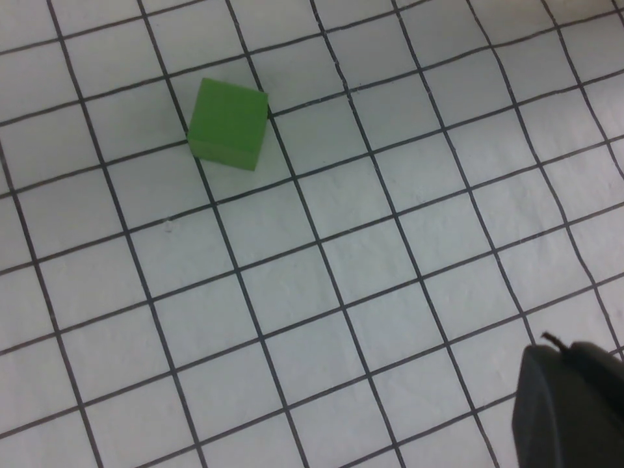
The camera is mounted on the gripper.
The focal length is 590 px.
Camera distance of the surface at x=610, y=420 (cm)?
Approximately 8.4 cm.
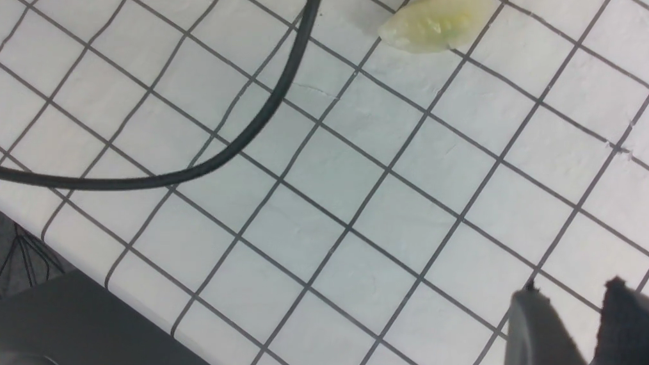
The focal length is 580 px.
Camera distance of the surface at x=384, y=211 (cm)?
Approximately 32.4 cm.
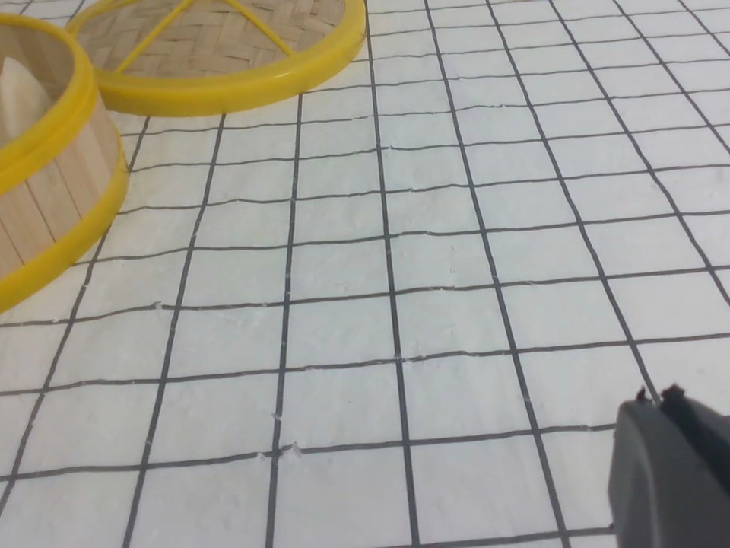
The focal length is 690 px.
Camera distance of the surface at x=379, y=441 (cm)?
Approximately 25.5 cm.
